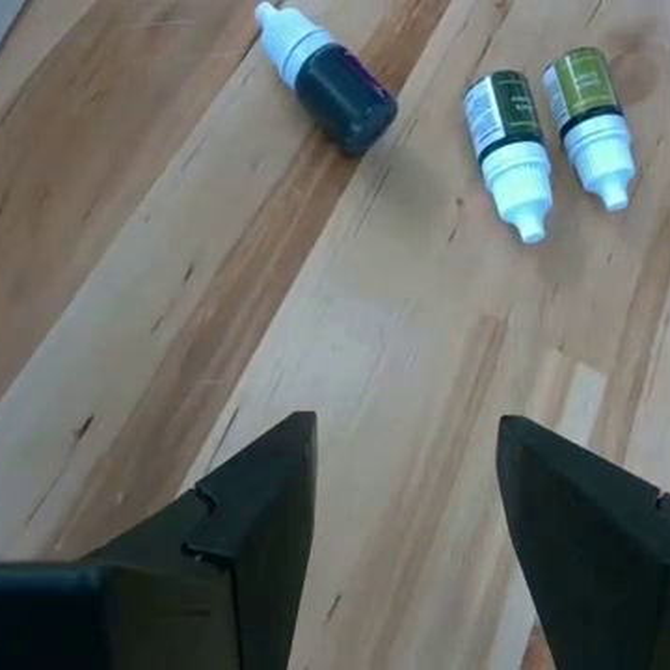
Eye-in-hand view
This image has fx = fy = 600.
The bottle at x=348, y=103 right of the gripper?
Answer: No.
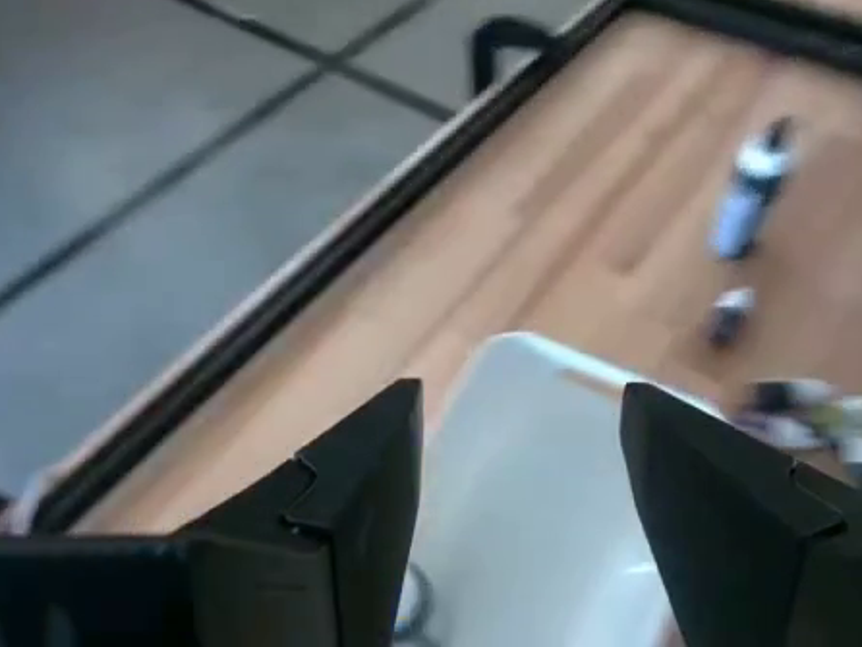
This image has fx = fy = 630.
The bottle at x=766, y=155 right of the gripper?
Answer: Yes.
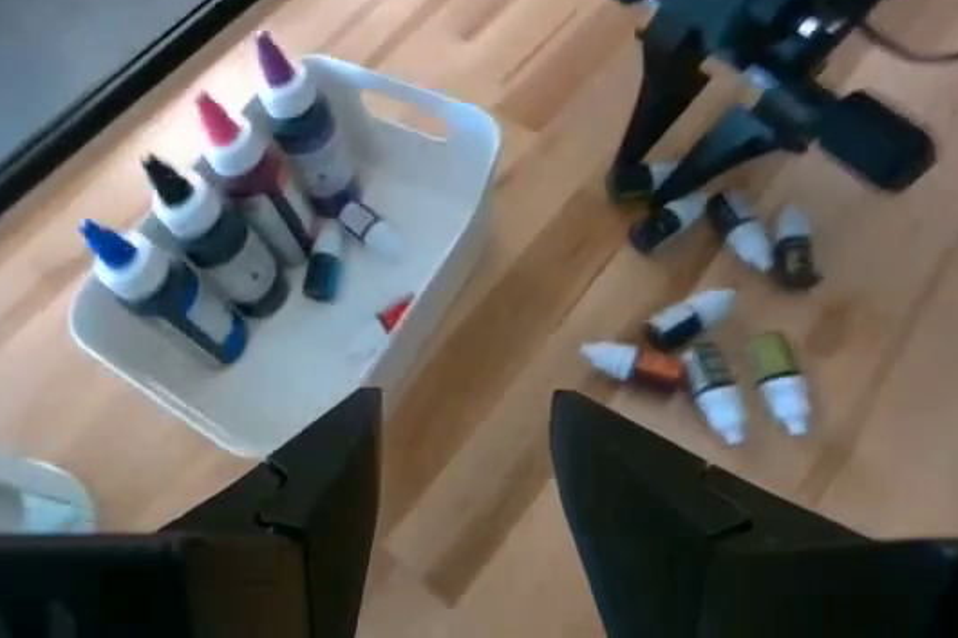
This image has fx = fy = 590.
The dark food coloring bottle at x=713, y=385 right of the gripper?
Answer: Yes.
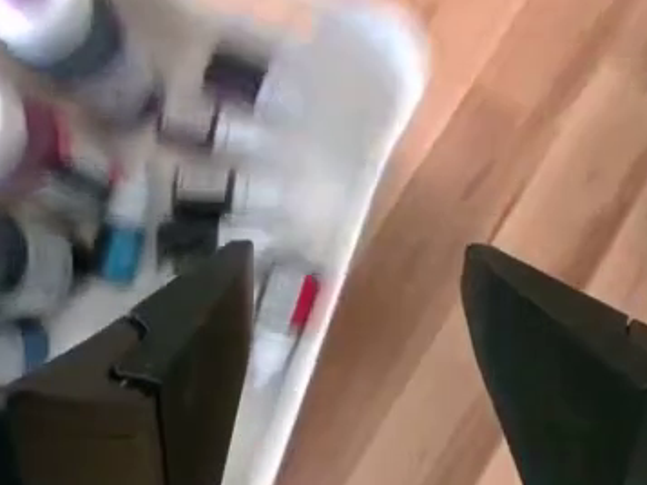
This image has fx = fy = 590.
The bottle at x=48, y=11 right of the gripper?
Answer: No.
